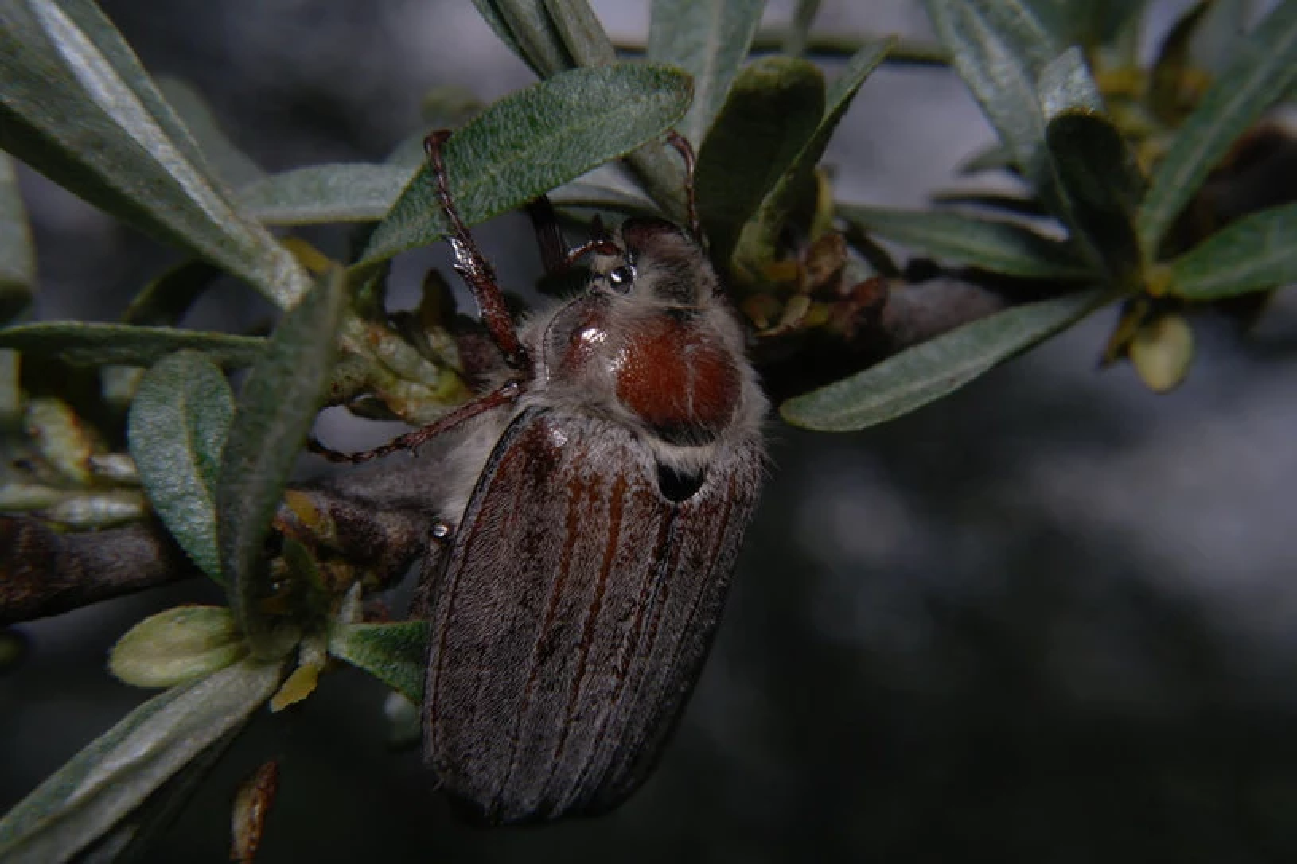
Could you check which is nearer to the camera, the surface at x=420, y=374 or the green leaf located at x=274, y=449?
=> The green leaf located at x=274, y=449
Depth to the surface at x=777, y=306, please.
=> About 78 mm
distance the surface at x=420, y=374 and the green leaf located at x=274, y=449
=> About 21 mm
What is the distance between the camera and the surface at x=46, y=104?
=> About 61 mm
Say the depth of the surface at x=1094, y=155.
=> About 71 mm
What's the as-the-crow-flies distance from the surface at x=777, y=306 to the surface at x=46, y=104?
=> About 39 mm
